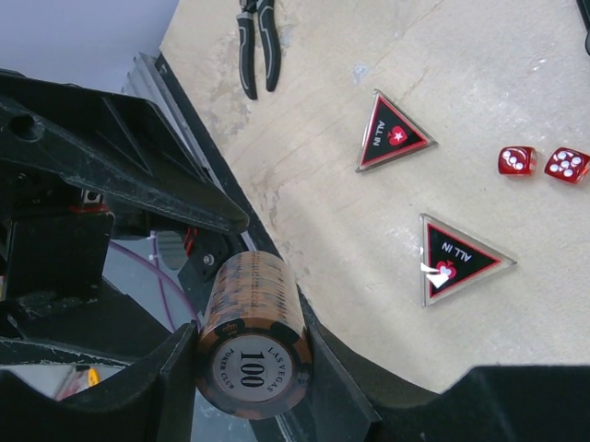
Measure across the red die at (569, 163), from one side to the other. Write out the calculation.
Physical size ≈ 1.7 cm
Edge pixels: (563, 180), (574, 150)
Size in pixels = sqrt((574 - 563)^2 + (180 - 150)^2) = 32 px
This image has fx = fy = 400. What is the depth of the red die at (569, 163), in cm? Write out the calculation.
Distance = focal length * physical size / size in pixels = 400 * 1.7 / 32 = 21.2 cm
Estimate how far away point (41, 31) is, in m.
0.542
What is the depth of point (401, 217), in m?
0.321
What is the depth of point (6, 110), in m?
0.123
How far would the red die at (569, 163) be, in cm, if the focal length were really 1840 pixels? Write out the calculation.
Distance = focal length * physical size / size in pixels = 1840 * 1.7 / 32 = 97.8 cm
